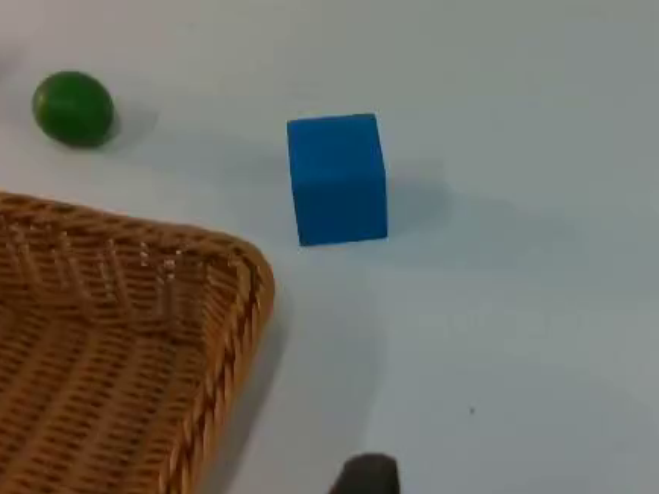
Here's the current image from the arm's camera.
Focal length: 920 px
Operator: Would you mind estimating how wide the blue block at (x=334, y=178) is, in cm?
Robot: 4.9 cm.
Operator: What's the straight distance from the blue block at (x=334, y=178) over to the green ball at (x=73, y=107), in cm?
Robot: 16.7 cm.
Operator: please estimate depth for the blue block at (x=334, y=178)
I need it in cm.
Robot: 47.9 cm.
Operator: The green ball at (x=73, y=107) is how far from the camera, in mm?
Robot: 528 mm.
